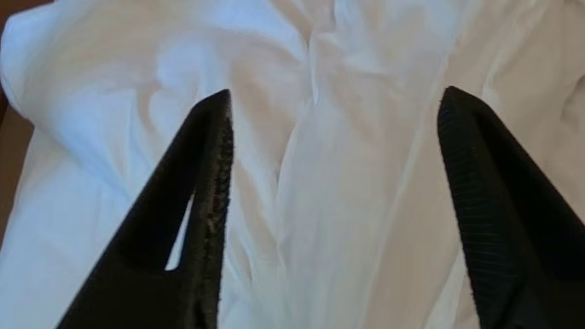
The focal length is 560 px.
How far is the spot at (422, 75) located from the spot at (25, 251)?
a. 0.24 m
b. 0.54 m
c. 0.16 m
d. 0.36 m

b

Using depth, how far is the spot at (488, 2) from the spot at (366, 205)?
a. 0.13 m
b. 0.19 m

b

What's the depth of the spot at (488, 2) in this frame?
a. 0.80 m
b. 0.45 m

b

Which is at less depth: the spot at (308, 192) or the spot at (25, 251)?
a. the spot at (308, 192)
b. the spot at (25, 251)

a

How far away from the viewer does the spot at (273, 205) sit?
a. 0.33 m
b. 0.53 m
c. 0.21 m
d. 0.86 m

b

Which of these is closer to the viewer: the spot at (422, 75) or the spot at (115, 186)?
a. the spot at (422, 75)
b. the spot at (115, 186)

a

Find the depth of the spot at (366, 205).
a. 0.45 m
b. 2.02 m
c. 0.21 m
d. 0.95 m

a

